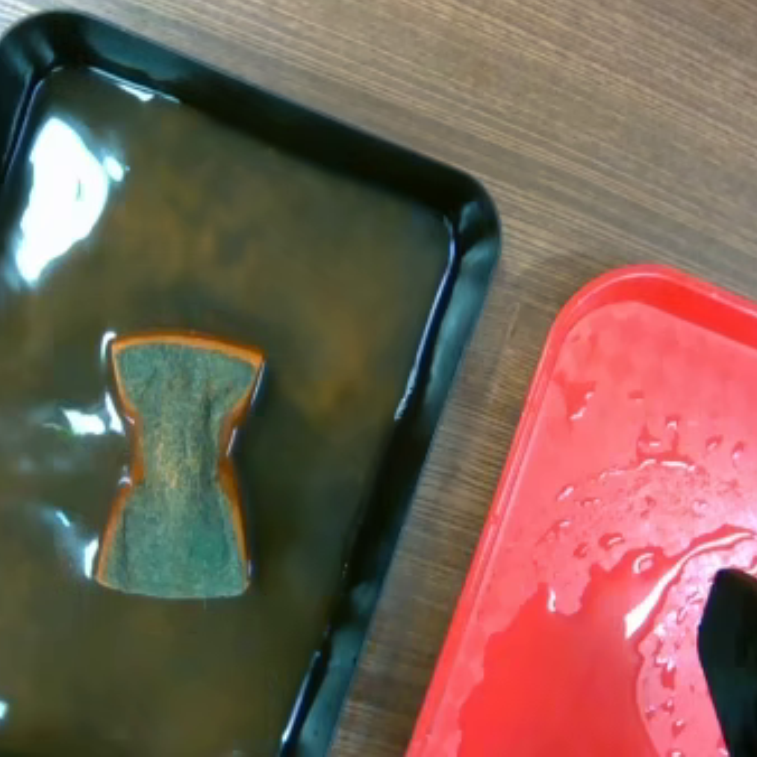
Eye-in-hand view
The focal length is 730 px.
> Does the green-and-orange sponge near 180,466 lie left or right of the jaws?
Left.
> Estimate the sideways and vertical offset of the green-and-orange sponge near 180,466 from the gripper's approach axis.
Left by 5.6 centimeters, then down by 7.7 centimeters.
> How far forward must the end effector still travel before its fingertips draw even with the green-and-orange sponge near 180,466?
Approx. 14.3 centimeters.
